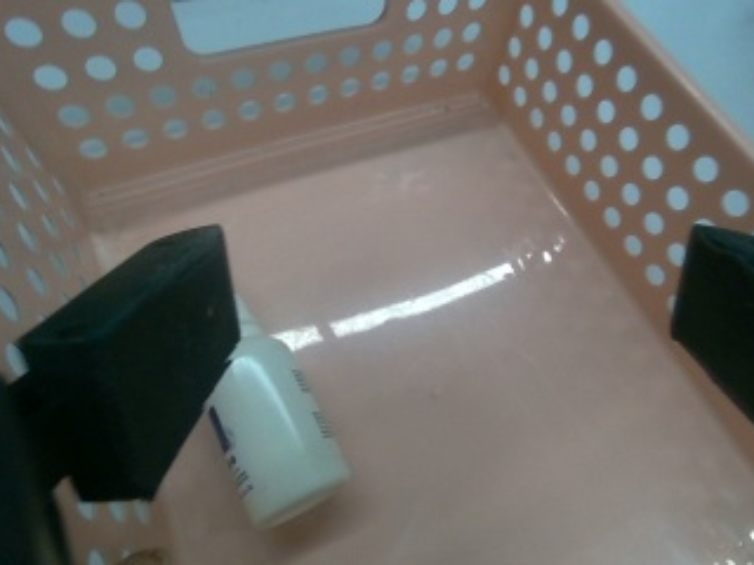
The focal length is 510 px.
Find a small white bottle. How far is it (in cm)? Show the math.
Location: (283, 457)
Opposite edges: (216, 433), (307, 387)
Span in the image = sqrt((307 - 216)^2 + (433 - 387)^2) = 102 px
Physical span ≈ 2.8 cm
Depth = focal length * physical span / span in the image = 510 * 2.8 / 102 = 14.0 cm
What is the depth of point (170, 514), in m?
0.16
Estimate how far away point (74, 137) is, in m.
0.18
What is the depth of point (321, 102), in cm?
22.1
